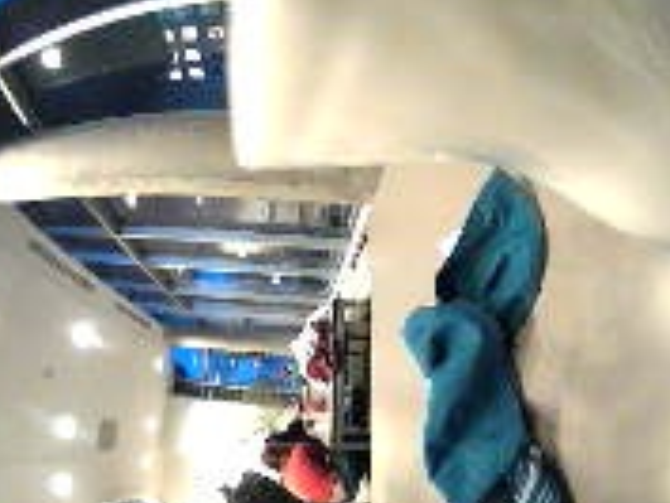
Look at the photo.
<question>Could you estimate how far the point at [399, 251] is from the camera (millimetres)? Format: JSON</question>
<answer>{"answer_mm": 695}</answer>
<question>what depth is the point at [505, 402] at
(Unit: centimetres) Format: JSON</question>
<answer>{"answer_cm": 24.7}</answer>
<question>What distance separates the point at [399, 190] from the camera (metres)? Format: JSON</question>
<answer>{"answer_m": 0.737}</answer>
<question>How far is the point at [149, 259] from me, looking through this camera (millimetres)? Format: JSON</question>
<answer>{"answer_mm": 3817}</answer>
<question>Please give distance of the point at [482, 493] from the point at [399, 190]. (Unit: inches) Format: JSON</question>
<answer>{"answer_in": 26.2}</answer>
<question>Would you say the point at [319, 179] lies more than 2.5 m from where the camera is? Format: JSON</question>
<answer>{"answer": false}</answer>
